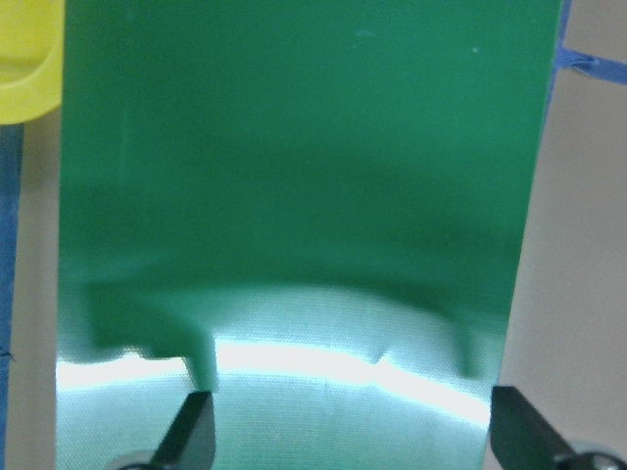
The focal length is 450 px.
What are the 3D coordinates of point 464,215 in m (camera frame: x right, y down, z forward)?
(0.049, -0.005, 0.152)

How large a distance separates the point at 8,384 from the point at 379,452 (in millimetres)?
175

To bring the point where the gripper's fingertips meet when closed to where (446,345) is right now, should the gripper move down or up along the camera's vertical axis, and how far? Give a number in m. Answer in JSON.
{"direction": "up", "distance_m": 0.020}

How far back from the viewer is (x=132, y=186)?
139 mm

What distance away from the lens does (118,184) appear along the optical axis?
0.138m

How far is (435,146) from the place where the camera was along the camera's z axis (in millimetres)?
147

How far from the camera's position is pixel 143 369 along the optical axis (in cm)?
14.8

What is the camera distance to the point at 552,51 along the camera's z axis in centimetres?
14.7

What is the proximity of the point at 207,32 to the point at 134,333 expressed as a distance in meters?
0.096

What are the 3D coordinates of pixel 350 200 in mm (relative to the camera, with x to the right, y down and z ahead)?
(10, -10, 147)

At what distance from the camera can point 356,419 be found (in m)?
0.160

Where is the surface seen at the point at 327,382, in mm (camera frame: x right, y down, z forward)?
(3, 52, 156)

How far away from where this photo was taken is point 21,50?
0.188 metres

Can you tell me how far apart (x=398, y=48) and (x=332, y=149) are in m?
0.037

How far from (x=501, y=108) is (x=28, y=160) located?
0.194m

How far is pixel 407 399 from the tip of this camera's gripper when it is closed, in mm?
20

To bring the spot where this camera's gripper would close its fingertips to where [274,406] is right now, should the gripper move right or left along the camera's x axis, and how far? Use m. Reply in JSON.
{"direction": "left", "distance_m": 0.026}

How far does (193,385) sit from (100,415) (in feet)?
0.104

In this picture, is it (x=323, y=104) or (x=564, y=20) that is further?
(x=564, y=20)

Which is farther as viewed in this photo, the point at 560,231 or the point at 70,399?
the point at 560,231

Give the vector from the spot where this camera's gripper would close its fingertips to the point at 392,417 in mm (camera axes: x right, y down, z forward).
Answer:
(15, 6, 2)

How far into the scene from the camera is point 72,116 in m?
0.134

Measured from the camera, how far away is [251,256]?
14.6cm

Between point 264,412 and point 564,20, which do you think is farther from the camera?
point 564,20

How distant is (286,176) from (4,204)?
0.140 metres
